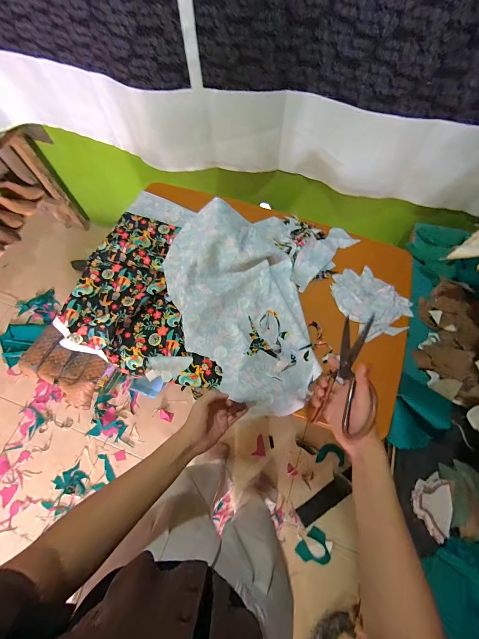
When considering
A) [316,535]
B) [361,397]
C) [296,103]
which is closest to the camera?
[361,397]

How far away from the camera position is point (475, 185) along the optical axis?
2.419 ft

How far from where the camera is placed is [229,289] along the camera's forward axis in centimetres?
57.8

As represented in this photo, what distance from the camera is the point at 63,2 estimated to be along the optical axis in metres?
0.61

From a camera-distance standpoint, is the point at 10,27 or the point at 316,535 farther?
the point at 316,535

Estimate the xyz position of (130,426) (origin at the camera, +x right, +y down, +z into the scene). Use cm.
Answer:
(-47.4, 46.4, 116.7)

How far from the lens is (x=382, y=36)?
1.742 feet

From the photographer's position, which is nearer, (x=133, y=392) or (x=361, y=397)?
(x=361, y=397)

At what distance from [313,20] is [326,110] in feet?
0.55

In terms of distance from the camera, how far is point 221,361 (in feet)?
1.70

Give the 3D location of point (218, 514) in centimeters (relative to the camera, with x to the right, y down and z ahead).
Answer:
(-8.0, 75.1, 103.6)

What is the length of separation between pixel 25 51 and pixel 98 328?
2.762ft

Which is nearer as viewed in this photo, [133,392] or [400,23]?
[400,23]

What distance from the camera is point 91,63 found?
70.4 centimetres

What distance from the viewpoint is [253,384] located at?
47.9 centimetres

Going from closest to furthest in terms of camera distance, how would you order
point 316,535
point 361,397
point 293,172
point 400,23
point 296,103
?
point 361,397, point 400,23, point 296,103, point 293,172, point 316,535

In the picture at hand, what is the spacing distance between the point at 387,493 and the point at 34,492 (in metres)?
1.35

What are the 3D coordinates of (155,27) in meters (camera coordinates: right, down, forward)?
(-0.184, -0.639, 0.588)

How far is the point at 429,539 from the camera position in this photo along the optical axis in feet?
1.67

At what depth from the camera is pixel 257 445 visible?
1134 millimetres

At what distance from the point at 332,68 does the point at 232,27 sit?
0.765 ft

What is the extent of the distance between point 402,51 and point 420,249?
0.46 meters

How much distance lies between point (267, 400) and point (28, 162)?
141.0cm
